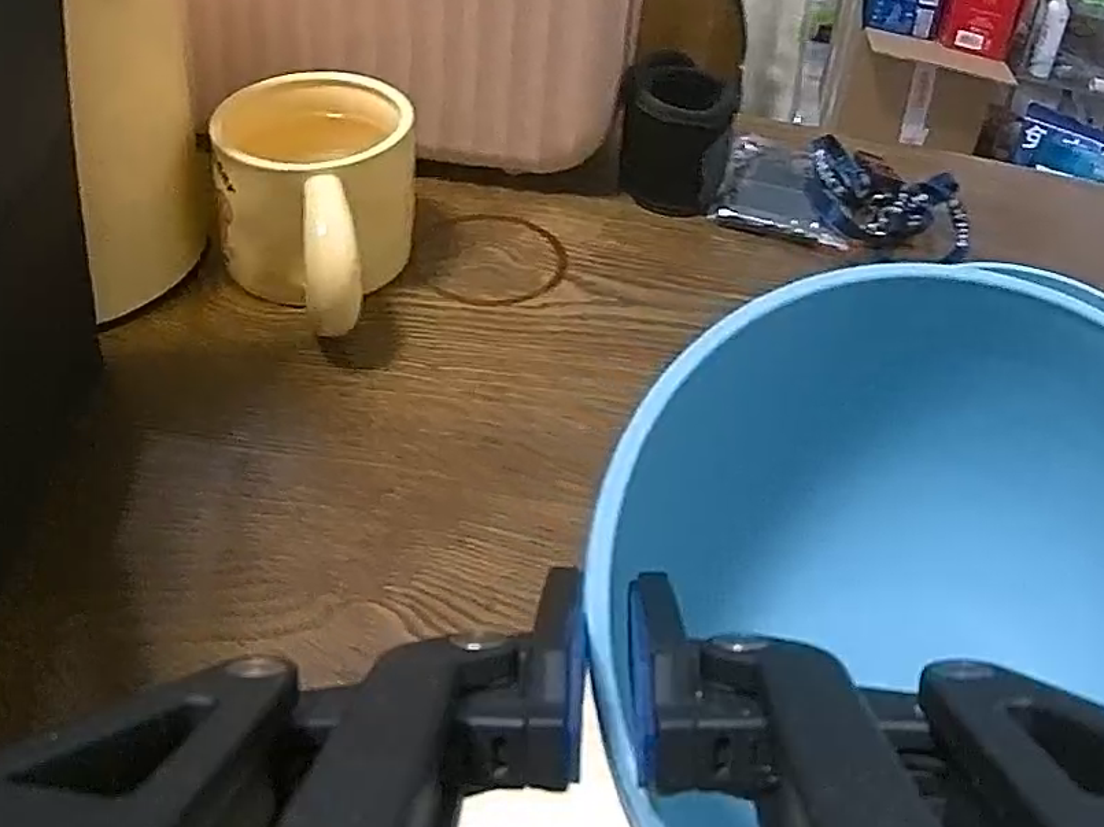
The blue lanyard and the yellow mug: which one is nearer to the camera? The yellow mug is nearer the lens.
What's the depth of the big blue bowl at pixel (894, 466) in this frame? 211 millimeters, roughly.
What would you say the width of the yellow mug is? 90 millimeters, roughly.
